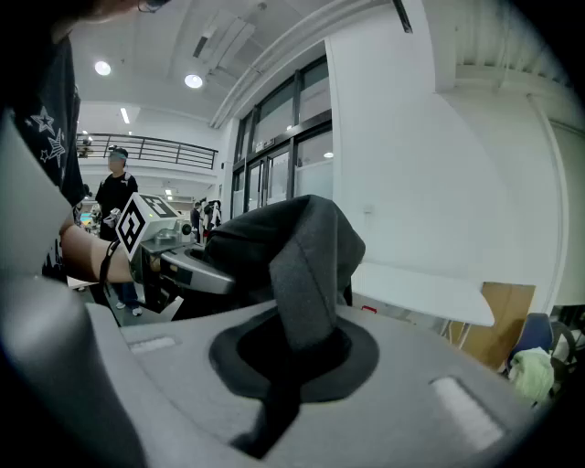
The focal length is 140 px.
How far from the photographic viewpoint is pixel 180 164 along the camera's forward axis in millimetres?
3378

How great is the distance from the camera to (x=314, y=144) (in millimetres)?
1956

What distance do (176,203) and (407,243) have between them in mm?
8516

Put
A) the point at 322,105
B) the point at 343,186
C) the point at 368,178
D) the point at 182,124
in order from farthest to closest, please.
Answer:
1. the point at 182,124
2. the point at 322,105
3. the point at 343,186
4. the point at 368,178

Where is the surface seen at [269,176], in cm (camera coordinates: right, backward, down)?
(-49.5, -265.0, -109.2)

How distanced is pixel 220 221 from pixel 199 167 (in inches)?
84.46

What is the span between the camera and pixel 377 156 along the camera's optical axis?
1.080 meters

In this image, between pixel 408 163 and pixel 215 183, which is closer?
pixel 408 163

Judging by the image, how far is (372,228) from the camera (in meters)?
1.159

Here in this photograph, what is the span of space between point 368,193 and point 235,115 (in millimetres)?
4620

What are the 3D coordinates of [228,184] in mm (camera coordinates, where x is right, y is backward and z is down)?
(-1907, -3678, -1363)

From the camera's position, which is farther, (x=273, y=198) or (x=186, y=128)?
(x=186, y=128)

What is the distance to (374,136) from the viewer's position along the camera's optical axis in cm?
107.6

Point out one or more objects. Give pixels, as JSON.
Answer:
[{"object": "person", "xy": [113, 197]}, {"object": "grey strap", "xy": [305, 266]}]

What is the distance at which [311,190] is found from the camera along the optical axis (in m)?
2.013

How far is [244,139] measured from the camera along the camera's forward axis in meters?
3.498

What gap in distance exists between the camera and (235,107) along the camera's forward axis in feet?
10.354

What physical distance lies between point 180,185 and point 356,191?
19.383ft
